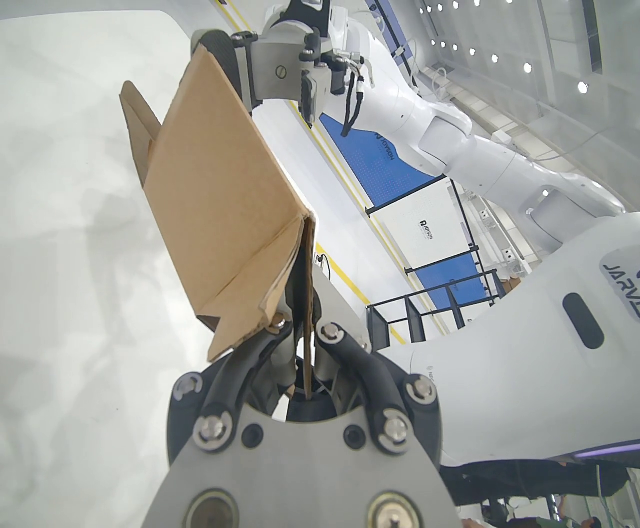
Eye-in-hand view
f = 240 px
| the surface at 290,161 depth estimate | 209.5 centimetres |
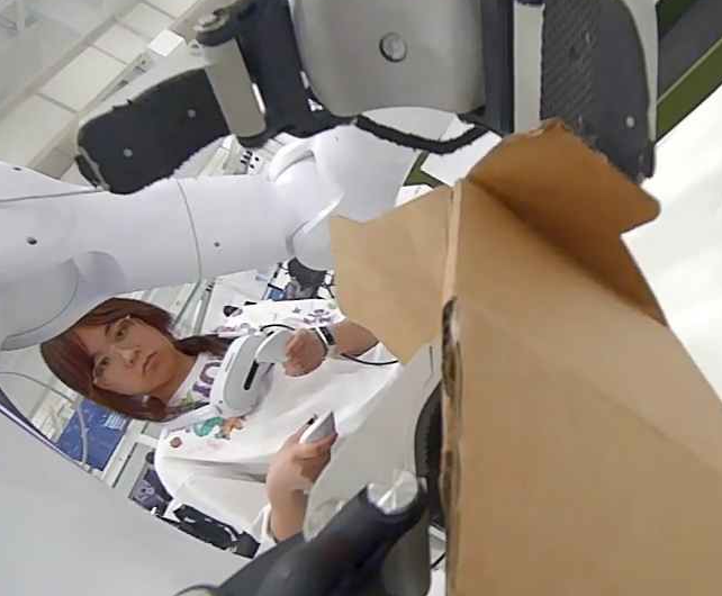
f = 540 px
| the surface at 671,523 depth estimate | 6.6 centimetres |
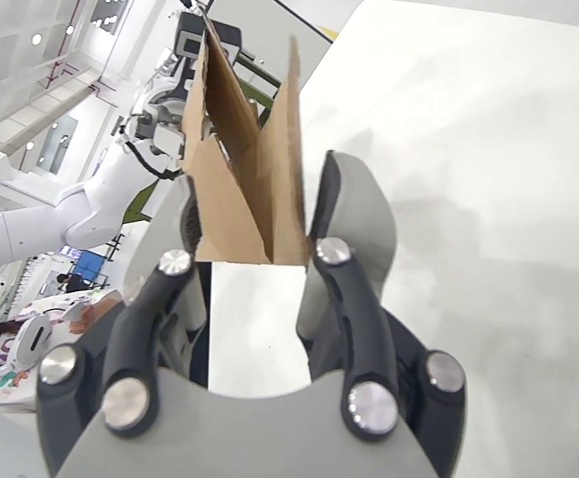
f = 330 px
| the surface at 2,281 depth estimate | 438.9 centimetres |
